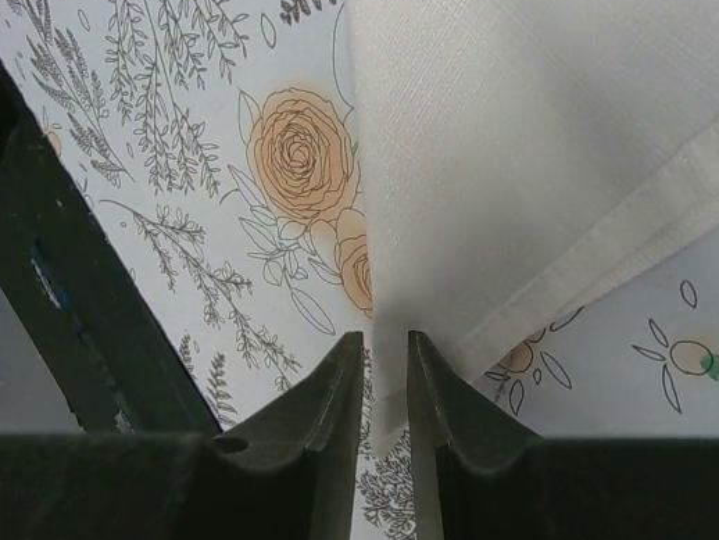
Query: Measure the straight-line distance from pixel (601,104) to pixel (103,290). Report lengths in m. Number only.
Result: 0.228
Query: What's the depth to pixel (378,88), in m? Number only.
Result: 0.138
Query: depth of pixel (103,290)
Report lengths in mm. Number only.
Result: 257
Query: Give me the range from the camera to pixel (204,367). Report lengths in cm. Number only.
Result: 22.5
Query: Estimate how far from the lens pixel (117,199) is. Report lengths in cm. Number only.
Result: 22.4
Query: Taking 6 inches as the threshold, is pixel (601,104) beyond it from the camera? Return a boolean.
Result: false
